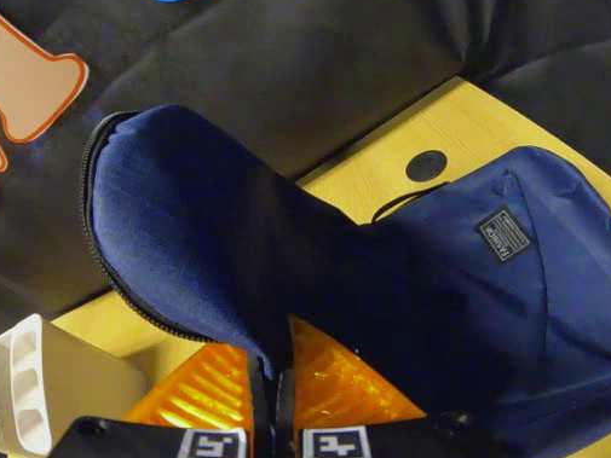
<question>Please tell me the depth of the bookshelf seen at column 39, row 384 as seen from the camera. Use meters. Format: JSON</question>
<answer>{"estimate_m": 0.343}</answer>
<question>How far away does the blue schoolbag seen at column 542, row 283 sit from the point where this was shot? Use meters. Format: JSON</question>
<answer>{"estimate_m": 0.256}</answer>
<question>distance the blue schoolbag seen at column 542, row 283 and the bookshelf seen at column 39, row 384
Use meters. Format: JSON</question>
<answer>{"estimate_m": 0.515}</answer>
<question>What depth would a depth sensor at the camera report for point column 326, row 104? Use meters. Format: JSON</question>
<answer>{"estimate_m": 0.465}</answer>
